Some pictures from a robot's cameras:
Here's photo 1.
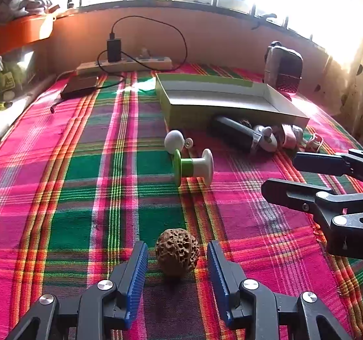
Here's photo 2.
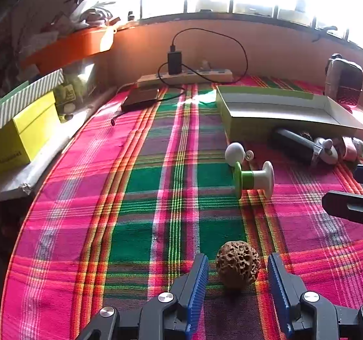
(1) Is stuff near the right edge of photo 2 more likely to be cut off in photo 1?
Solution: no
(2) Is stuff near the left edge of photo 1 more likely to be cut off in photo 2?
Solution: no
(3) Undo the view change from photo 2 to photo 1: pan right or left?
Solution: left
